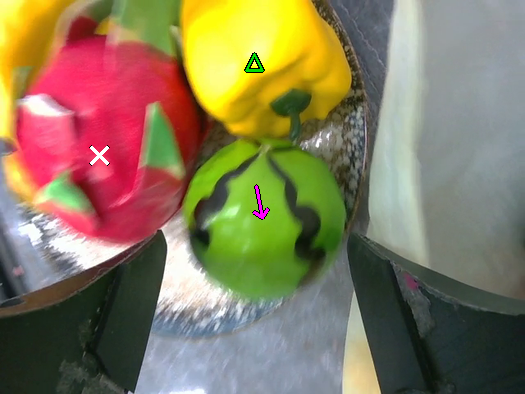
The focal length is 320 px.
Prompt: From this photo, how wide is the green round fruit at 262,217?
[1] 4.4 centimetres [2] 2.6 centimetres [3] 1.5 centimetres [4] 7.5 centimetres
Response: 4

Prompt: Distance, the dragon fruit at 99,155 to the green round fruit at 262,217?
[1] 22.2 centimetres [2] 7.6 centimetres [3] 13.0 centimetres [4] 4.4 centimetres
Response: 2

